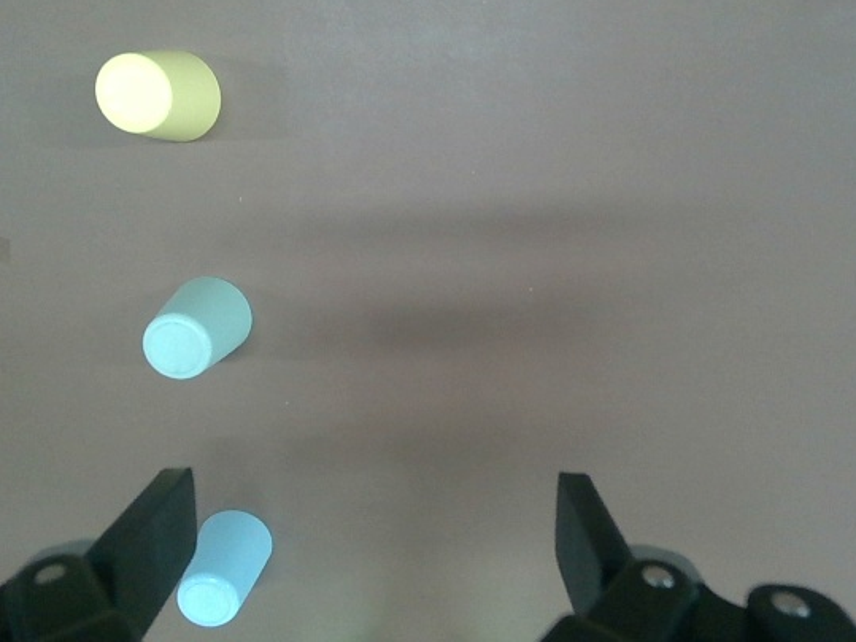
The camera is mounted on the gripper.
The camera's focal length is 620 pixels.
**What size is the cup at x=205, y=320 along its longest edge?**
10.0 cm

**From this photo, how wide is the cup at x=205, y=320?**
6.6 cm

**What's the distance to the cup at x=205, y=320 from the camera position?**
49.4 cm

